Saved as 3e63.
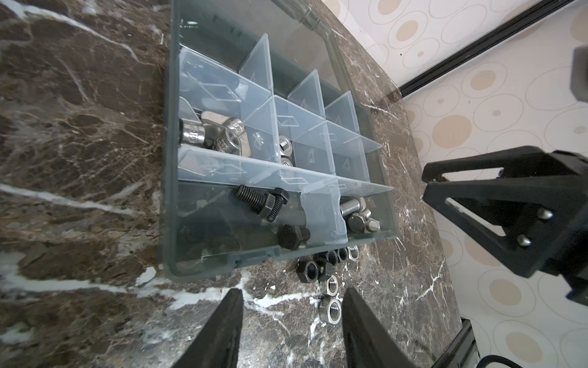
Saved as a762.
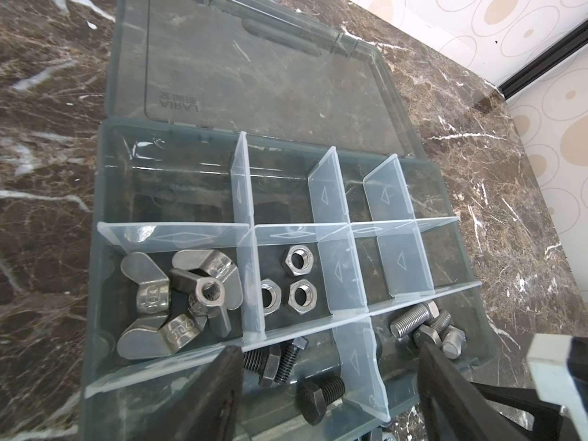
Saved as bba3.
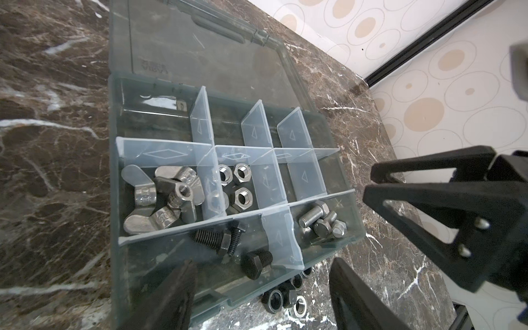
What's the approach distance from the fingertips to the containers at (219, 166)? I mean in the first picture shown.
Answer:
Along the gripper's pointing direction, the containers at (219, 166) lies ahead of the fingertips by 7.3 cm.
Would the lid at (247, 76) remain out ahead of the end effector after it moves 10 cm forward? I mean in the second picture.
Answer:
yep
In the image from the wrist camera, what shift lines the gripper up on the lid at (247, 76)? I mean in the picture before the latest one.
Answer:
The horizontal and vertical correction to target the lid at (247, 76) is 8.2 cm left and 9.7 cm up.
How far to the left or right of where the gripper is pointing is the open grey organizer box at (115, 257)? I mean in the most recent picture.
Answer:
Laterally, the open grey organizer box at (115, 257) lies away from the gripper tips by 9.2 cm left.
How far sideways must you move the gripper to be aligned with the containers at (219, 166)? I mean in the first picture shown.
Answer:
Laterally, the containers at (219, 166) lies away from the gripper tips by 4.9 cm left.
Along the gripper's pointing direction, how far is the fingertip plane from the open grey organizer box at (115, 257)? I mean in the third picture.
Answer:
Along where the gripper points, the separation between its tips and the open grey organizer box at (115, 257) is 2.0 cm.
